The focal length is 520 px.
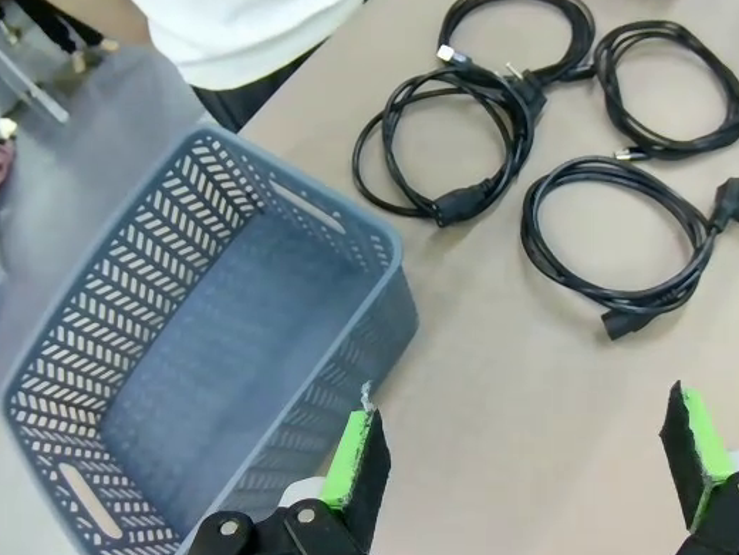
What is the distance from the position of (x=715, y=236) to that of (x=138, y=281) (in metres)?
0.482

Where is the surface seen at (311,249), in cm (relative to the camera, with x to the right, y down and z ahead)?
(-5.2, -2.5, 46.0)

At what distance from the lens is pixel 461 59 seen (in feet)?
1.563

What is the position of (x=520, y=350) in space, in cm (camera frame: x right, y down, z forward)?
(11.6, 5.7, 38.1)

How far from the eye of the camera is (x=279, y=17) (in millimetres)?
539

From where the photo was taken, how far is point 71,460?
36.8cm

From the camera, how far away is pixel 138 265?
0.412 m

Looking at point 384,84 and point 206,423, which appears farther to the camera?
point 384,84

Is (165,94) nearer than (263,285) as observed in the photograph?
No

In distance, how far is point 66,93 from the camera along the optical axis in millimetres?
2354

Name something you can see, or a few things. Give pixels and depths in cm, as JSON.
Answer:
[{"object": "coils", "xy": [621, 323], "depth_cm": 34.8}]

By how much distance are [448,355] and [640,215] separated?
7.95 inches

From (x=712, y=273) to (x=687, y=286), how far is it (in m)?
0.047

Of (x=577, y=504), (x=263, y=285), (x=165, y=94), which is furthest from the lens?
(x=165, y=94)

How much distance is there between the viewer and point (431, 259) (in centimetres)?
43.0

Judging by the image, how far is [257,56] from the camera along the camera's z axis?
580 millimetres

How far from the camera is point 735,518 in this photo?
0.064 m

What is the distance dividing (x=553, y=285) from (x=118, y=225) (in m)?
0.351
